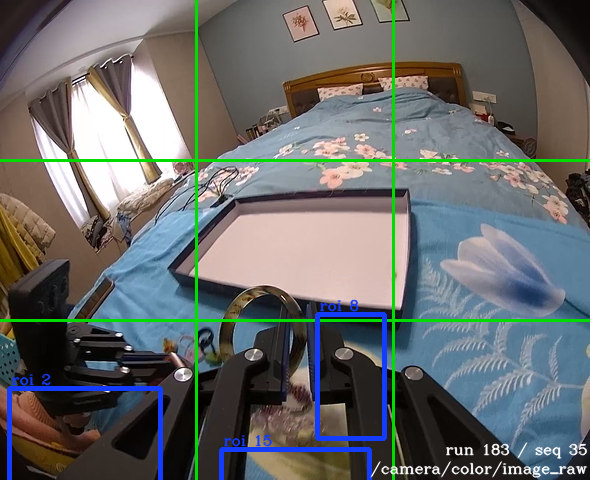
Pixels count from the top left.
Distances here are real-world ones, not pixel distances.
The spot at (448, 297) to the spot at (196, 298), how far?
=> 285 millimetres.
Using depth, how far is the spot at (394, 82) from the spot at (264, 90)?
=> 1477 millimetres.
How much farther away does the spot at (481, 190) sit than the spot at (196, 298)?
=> 119 millimetres.
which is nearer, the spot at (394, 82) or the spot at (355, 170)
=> The spot at (355, 170).
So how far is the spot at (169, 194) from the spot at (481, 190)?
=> 2496 millimetres.
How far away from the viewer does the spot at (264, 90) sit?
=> 2098 millimetres.
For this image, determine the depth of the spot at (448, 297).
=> 171 millimetres.
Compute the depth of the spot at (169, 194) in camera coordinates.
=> 2069 millimetres.
